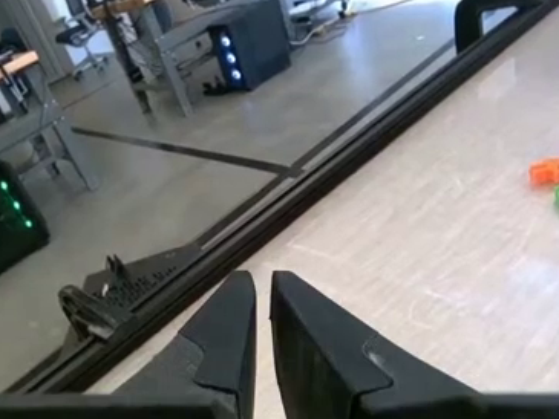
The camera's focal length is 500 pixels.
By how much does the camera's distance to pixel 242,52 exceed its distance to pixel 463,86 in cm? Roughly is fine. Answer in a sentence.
Pixel 242,52 is more remote from the camera than pixel 463,86 by 249 cm.
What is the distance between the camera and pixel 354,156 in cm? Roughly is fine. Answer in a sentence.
Pixel 354,156 sits 47 cm from the camera.
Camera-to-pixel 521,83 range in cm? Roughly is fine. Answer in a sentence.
Judging by eye, pixel 521,83 is 53 cm from the camera.
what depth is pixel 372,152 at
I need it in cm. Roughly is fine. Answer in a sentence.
Relative to the camera, pixel 372,152 sits at a depth of 48 cm.
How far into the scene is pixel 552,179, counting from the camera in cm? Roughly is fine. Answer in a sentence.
The z-distance from the camera to pixel 552,179 is 37 cm.
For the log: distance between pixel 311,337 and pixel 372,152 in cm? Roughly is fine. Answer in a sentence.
The direct distance between pixel 311,337 and pixel 372,152 works out to 42 cm.
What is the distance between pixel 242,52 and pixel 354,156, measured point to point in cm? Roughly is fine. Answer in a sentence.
The straight-line distance between pixel 242,52 and pixel 354,156 is 277 cm.
